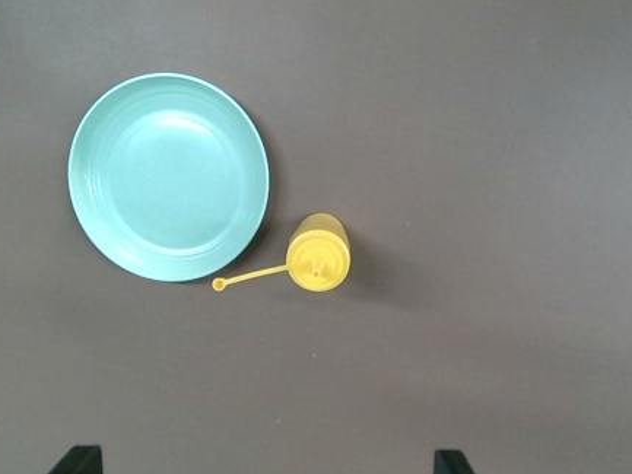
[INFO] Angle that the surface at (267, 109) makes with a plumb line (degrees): 90
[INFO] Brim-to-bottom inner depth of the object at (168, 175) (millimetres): 19
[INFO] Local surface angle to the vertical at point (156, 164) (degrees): 89
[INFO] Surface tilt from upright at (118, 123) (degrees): 68
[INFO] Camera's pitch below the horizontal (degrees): 82
